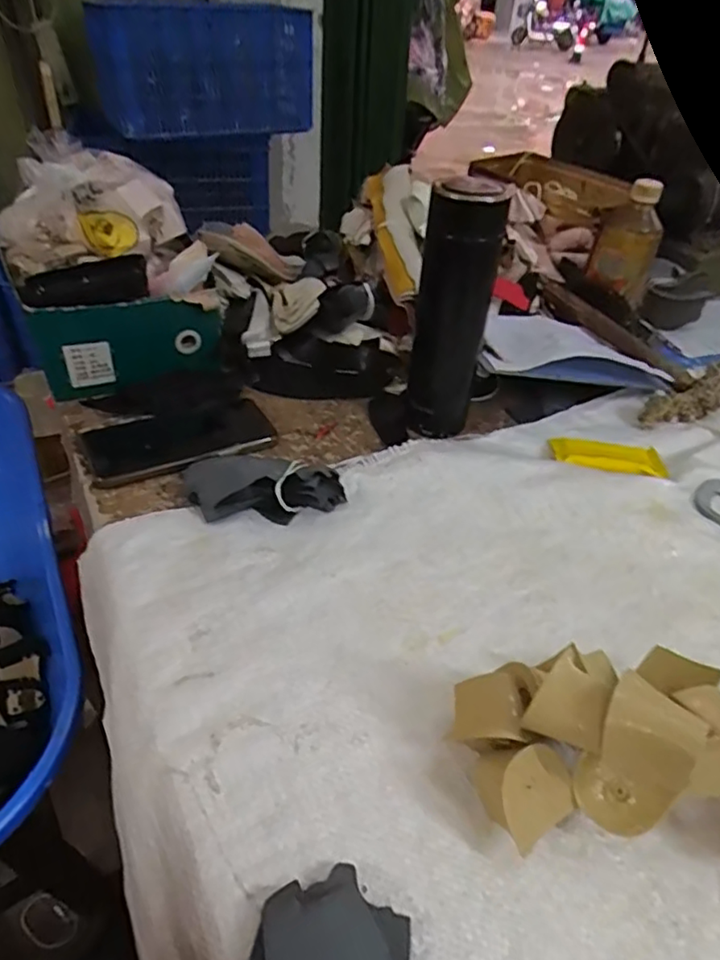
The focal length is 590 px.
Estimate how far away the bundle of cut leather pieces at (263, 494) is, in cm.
48.1
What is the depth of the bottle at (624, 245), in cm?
72.1
